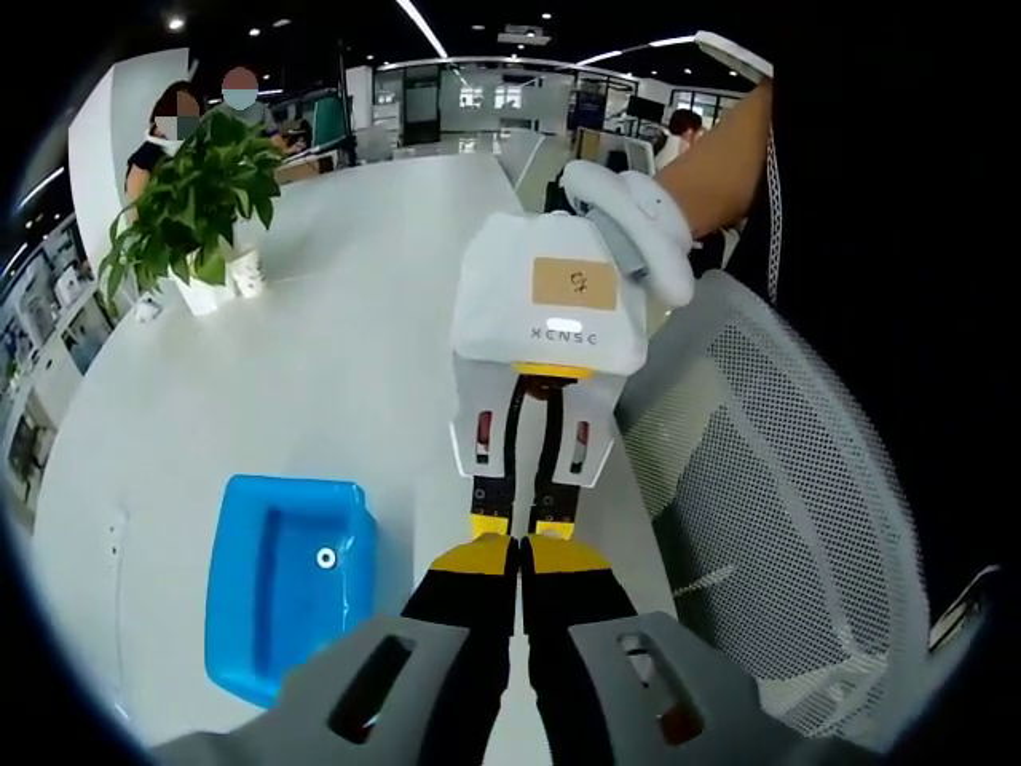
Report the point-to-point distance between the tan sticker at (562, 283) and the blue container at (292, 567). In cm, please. 26.8 cm
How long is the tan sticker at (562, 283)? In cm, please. 2.5 cm
